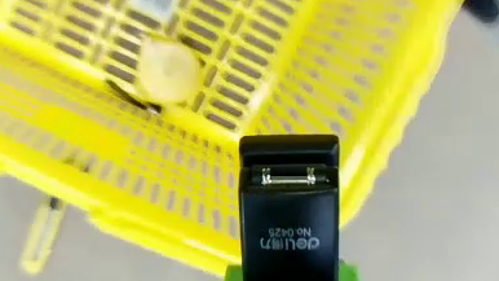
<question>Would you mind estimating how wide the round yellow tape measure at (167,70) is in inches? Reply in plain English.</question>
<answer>From the image, the width of the round yellow tape measure at (167,70) is estimated at 2 inches.</answer>
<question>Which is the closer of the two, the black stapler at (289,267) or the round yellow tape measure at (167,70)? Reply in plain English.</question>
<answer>Comparing how far the black stapler at (289,267) and the round yellow tape measure at (167,70) are from the camera, the nearer is the black stapler.</answer>
